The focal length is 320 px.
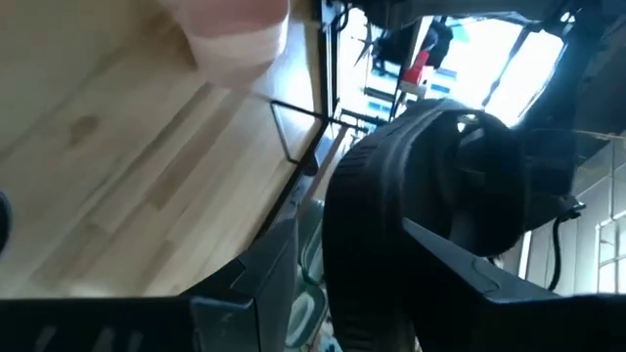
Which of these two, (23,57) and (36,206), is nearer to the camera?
(23,57)

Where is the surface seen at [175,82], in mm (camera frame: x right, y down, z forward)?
(-153, -101, 339)

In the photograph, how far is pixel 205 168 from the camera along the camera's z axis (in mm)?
447

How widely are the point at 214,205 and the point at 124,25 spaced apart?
30.0cm

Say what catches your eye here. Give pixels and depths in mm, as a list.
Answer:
- sole (362, 243): 88 mm

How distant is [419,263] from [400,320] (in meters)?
0.017

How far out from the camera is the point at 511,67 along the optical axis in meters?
2.152

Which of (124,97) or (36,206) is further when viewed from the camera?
(124,97)

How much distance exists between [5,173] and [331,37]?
0.590m

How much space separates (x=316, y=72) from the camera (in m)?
0.701

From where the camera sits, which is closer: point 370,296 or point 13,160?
point 370,296

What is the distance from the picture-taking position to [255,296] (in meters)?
0.058

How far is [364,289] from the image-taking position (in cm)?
8.7

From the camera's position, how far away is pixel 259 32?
0.283 meters

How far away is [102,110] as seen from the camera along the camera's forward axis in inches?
10.77

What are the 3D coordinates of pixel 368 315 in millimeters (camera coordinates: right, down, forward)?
(14, 38, 86)

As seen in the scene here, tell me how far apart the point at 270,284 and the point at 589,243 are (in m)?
3.736

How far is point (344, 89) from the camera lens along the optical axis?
0.917 meters
